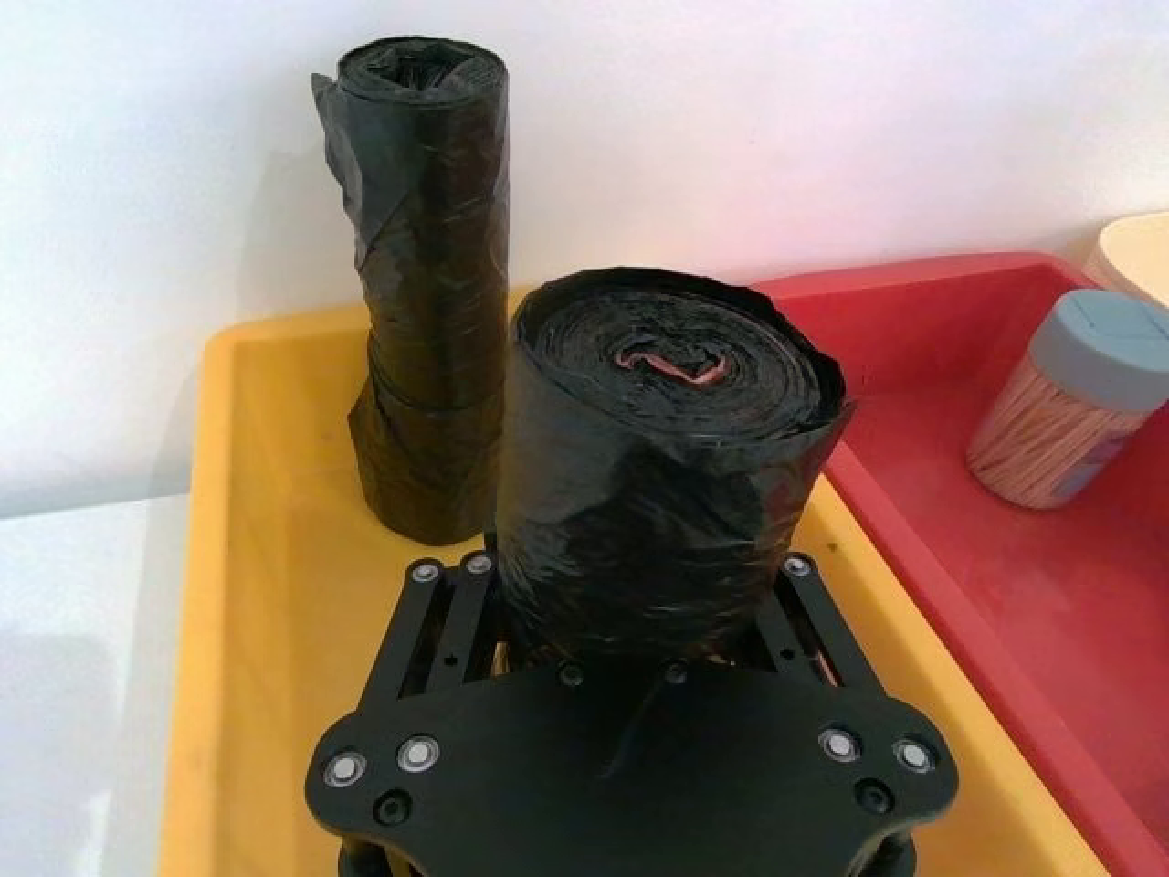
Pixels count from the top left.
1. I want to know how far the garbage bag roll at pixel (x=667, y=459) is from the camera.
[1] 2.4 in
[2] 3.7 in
2
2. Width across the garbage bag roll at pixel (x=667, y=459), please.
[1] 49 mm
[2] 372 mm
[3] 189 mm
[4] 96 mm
1
